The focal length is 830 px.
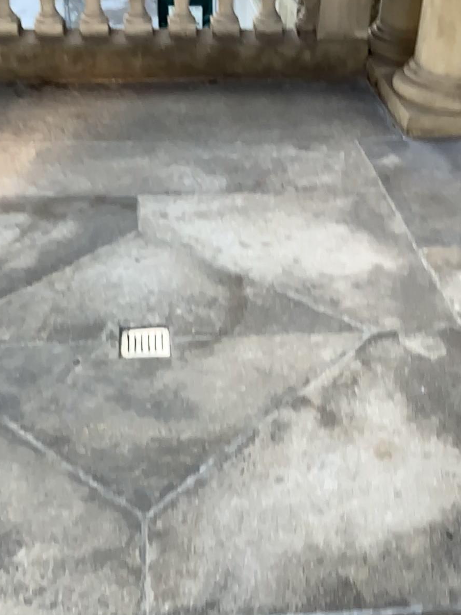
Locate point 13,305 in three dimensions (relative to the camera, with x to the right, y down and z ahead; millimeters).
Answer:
(-682, -7, 2610)

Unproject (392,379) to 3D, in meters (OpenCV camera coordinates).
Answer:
(0.46, 0.20, 2.36)

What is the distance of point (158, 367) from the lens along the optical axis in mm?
2374

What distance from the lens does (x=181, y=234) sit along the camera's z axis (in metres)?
3.02

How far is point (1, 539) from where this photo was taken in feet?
6.03

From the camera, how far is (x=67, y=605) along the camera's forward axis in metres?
1.70

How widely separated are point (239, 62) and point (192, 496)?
3.00 meters

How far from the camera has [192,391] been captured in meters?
2.29

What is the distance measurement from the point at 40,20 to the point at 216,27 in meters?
0.89

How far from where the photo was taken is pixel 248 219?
3.13 metres

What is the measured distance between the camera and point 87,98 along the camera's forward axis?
13.8 ft

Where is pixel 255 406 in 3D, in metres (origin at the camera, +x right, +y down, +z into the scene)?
(0.07, 0.27, 2.25)

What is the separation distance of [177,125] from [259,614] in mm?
2665

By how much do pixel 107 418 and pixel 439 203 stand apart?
5.75 feet

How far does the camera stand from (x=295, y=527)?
6.20ft

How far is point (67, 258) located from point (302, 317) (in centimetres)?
85

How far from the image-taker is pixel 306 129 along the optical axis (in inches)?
153

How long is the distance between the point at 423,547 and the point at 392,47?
122 inches
